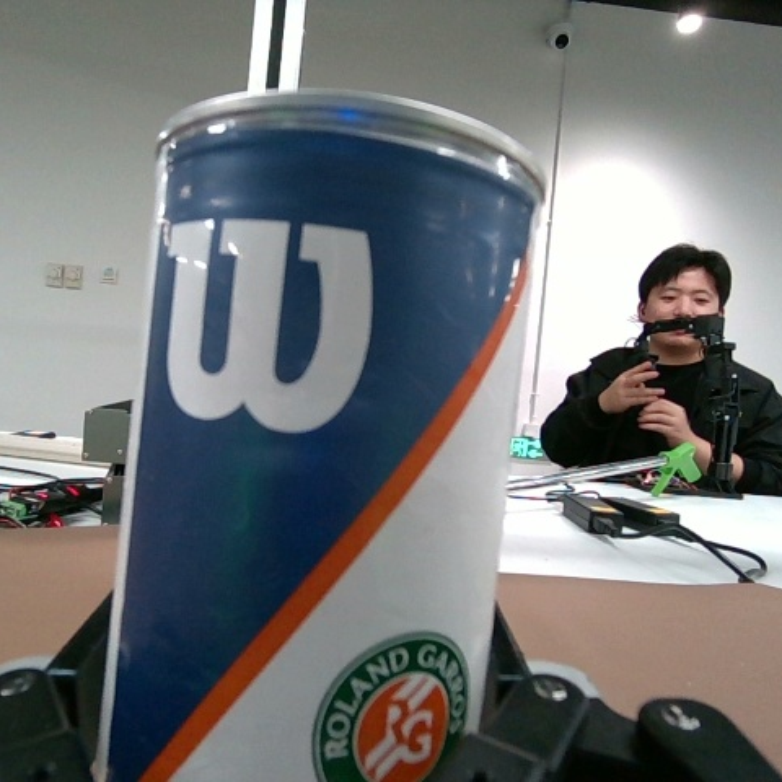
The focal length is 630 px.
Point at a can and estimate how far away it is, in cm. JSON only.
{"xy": [313, 517], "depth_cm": 9.3}
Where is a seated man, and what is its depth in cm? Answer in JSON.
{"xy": [628, 408], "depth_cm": 134.9}
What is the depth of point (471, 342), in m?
0.099
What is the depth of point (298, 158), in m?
0.090
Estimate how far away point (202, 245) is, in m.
0.096
